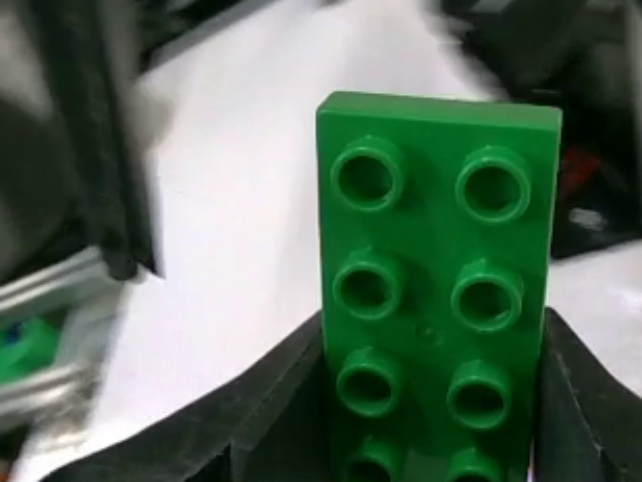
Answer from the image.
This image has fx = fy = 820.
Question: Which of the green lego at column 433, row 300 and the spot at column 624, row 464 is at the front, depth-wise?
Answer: The spot at column 624, row 464.

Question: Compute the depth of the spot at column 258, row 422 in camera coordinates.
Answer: 9.3cm.

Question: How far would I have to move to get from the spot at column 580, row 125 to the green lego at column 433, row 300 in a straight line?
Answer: 38.5cm.

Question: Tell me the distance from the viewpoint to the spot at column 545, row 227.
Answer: 10.4cm.

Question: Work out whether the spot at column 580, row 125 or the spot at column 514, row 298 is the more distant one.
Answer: The spot at column 580, row 125.

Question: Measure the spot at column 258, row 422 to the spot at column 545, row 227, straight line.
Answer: 4.4cm.

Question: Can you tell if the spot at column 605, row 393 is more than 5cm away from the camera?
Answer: Yes.

